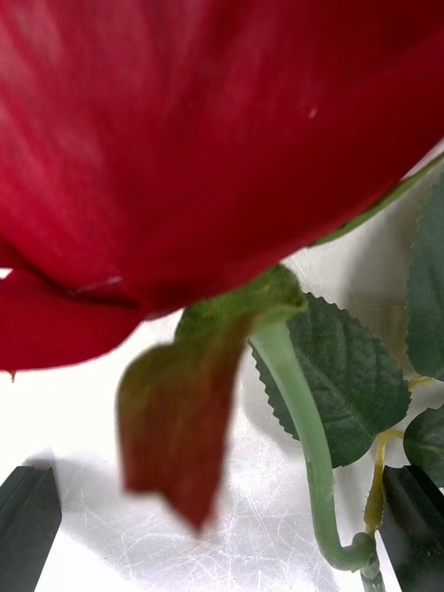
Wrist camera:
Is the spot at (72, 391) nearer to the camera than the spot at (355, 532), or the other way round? The spot at (72, 391).
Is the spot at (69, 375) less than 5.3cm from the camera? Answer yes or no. No.
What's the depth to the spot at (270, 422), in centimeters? ~10.4cm.
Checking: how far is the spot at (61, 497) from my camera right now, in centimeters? ~10.4cm.
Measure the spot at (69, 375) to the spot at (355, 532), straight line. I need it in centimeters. ~10.3cm.
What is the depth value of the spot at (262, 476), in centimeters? ~10.8cm.
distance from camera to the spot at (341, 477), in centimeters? ~11.1cm.
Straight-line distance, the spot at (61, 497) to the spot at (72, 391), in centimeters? ~3.4cm.
